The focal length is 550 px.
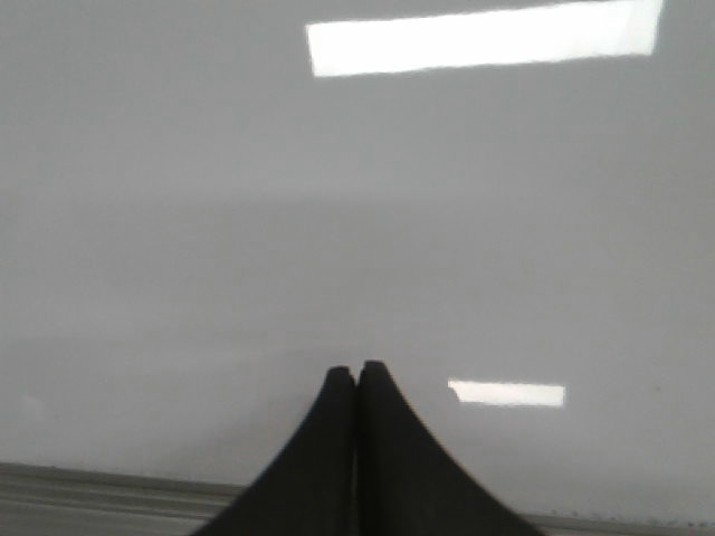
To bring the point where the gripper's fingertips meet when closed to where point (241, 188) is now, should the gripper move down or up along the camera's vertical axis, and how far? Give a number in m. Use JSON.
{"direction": "up", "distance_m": 0.053}

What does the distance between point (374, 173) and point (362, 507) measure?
96mm

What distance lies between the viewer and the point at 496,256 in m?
0.164

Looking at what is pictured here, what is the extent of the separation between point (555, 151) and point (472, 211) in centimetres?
3.1

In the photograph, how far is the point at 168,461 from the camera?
0.176m

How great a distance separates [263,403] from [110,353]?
0.051 metres

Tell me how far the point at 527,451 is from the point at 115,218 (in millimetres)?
144

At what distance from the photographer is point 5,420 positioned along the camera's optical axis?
178 mm

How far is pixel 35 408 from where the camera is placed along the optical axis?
177mm

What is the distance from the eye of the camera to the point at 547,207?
0.163 metres

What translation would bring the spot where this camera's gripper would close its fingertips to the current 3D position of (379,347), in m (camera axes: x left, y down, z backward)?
(-0.005, -0.004, -0.048)

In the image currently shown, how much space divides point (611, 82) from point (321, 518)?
15.1cm

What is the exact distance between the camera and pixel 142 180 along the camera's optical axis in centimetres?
16.8

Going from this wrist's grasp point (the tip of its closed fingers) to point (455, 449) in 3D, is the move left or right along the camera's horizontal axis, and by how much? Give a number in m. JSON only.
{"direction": "right", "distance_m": 0.028}

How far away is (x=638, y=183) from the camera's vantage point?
0.161 meters

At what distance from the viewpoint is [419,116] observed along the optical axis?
0.541 feet

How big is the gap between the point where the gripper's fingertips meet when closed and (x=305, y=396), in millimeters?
57

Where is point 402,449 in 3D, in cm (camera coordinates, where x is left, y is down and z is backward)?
(-0.6, 2.8, -8.1)

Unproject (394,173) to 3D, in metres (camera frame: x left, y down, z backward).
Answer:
(-0.010, -0.025, -0.164)

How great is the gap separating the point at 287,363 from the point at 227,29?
0.104 metres

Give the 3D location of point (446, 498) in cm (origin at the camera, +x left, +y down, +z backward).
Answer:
(-1.0, 3.0, -6.8)

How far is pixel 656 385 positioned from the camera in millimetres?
162
